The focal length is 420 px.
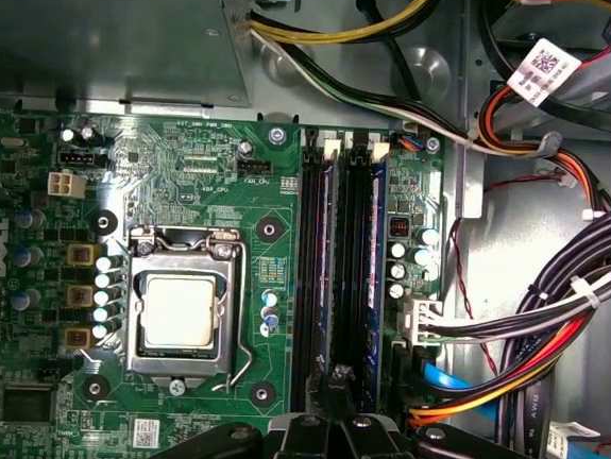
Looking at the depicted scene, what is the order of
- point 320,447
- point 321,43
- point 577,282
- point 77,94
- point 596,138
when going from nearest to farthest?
point 320,447, point 577,282, point 321,43, point 77,94, point 596,138

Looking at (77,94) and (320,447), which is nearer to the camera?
(320,447)

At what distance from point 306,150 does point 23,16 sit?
0.371ft

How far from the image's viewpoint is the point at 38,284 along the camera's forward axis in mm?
187

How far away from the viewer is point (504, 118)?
16.9cm

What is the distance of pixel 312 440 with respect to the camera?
0.10m

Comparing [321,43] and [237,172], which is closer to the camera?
[321,43]

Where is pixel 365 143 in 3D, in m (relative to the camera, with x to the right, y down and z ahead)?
(0.026, -0.038, 0.188)

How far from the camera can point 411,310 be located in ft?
0.58

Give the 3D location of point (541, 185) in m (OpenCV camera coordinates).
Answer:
(0.122, -0.023, 0.217)

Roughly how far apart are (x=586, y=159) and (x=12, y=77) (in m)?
0.28

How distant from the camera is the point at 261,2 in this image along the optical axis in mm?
206

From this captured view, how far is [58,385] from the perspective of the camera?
18.7 cm

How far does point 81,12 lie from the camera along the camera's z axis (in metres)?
0.12

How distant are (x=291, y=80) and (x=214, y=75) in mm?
51

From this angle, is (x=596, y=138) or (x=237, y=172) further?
(x=596, y=138)

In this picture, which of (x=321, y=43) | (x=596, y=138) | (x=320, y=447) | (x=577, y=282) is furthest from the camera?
(x=596, y=138)

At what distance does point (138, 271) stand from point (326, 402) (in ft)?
0.34

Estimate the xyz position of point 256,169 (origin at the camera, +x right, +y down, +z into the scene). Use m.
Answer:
(-0.022, -0.027, 0.189)

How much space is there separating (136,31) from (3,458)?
192 millimetres

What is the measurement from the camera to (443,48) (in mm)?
209

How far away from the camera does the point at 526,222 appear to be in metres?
0.22

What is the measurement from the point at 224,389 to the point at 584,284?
15.0 centimetres
